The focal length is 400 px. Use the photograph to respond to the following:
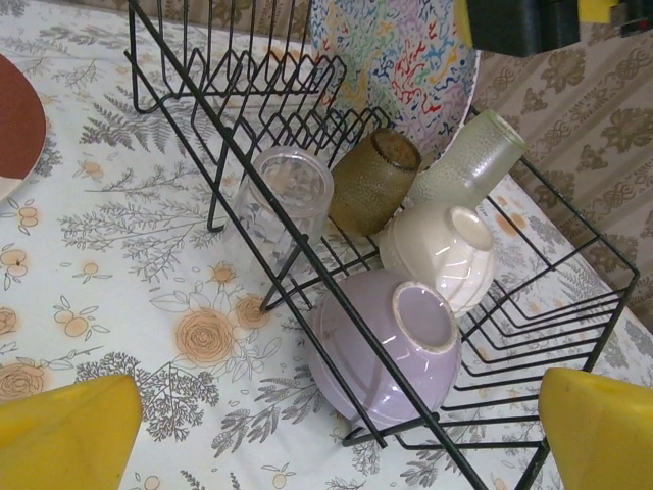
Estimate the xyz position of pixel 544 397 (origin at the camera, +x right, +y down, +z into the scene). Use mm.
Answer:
(50, 35, 92)

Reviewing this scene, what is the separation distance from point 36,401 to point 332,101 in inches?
17.15

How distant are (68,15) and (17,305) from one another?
0.33 metres

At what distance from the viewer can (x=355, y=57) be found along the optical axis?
0.43 meters

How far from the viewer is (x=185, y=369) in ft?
0.84

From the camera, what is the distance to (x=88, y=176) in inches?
12.06

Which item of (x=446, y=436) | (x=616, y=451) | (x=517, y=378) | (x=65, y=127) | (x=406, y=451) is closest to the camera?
(x=616, y=451)

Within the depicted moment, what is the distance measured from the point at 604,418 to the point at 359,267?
308 millimetres

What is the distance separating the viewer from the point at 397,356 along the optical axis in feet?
0.78

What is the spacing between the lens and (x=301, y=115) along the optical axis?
1.622ft

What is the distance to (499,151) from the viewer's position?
1.257 ft

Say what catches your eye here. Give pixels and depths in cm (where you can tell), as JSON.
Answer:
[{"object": "clear glass", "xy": [286, 199]}, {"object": "cream bowl", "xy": [439, 255], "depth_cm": 32.9}, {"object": "pale green tumbler", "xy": [464, 168], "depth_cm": 39.9}, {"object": "lilac bowl", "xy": [359, 316]}, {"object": "amber cup", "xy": [372, 182], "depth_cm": 33.0}]

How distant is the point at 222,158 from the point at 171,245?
0.301 feet

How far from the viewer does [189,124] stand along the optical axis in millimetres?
394

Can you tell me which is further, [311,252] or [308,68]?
[308,68]

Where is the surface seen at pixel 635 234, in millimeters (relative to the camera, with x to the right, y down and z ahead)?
(484, -18, 624)

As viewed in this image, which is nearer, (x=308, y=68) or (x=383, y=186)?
(x=383, y=186)

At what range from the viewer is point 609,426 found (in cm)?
7.1
